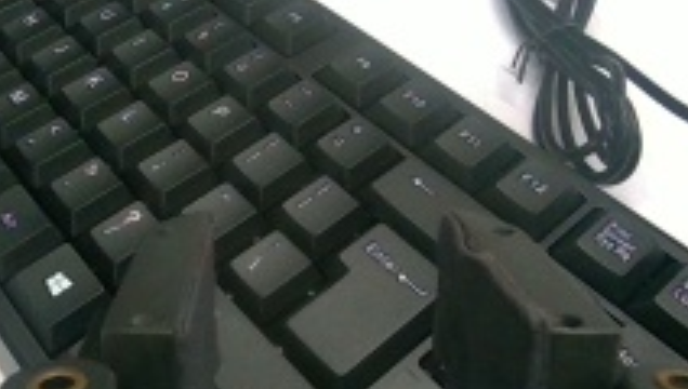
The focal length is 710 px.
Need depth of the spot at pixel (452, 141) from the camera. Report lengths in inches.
7.0 in.
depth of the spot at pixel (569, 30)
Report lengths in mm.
224 mm.
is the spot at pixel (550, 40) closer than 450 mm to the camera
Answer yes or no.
Yes.
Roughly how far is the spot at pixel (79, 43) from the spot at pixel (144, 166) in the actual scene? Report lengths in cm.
6.3 cm.
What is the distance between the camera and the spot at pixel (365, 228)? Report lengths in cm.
16.3 cm.
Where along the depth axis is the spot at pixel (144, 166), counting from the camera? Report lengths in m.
0.168 m.
